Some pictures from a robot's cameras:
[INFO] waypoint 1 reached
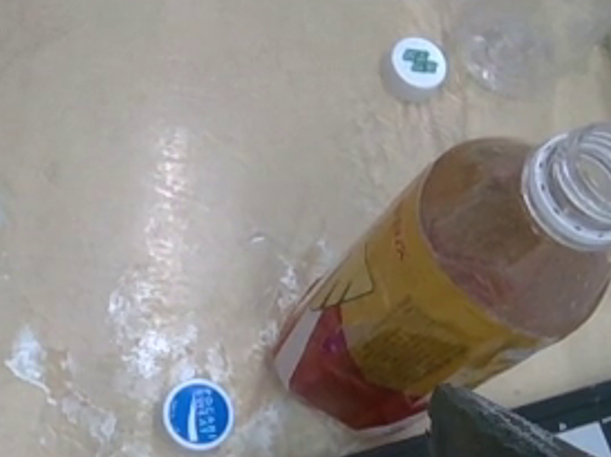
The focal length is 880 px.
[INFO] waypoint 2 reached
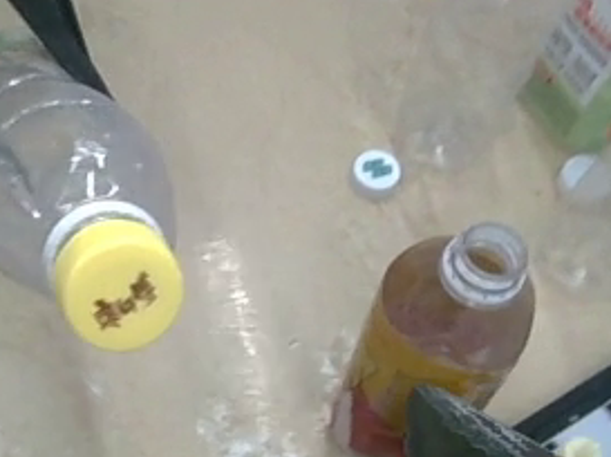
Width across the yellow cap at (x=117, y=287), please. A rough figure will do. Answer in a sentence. I'd say 1 inch.
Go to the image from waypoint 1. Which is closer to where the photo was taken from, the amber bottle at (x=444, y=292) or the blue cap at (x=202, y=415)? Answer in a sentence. The amber bottle is nearer.
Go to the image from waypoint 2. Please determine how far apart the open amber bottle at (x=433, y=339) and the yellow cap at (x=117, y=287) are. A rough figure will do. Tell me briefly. roughly 7 inches
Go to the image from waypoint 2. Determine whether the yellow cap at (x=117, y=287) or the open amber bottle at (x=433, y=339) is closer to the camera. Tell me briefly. The yellow cap.
